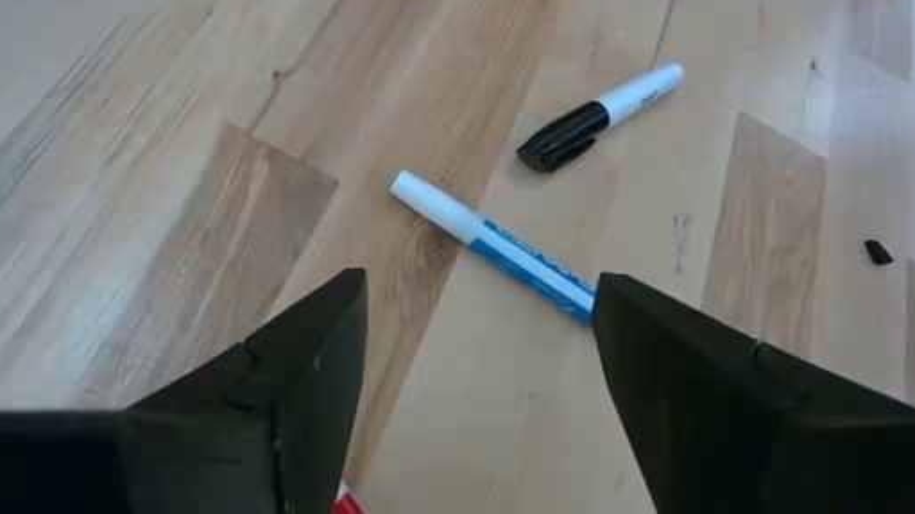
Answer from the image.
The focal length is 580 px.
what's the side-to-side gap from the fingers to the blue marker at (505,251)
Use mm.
right by 13 mm
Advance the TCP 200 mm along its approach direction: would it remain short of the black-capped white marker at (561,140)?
no
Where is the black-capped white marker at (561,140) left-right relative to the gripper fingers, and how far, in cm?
right by 3.4 cm
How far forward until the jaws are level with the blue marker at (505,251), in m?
0.068 m
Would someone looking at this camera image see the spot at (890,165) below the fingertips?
no
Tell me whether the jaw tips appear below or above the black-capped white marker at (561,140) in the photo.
below
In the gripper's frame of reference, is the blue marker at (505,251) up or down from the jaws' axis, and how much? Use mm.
down by 23 mm
